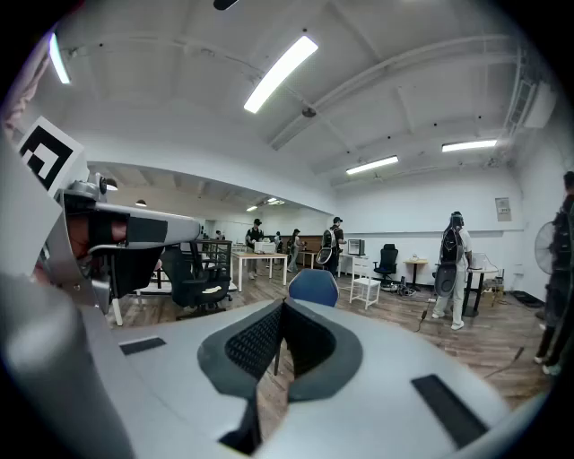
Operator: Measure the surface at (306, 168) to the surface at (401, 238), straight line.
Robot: 127.2 inches
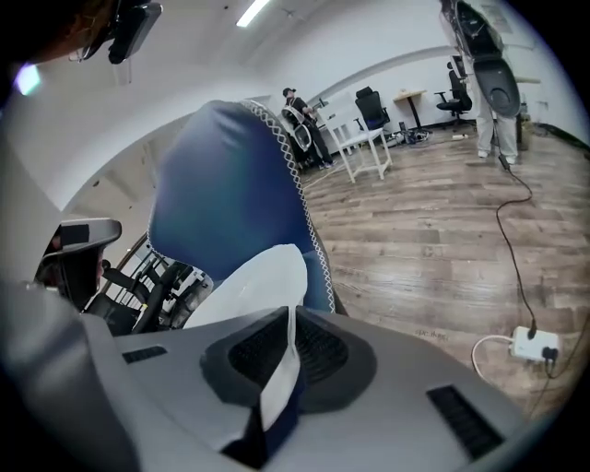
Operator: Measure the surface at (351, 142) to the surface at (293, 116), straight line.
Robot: 61.2 inches
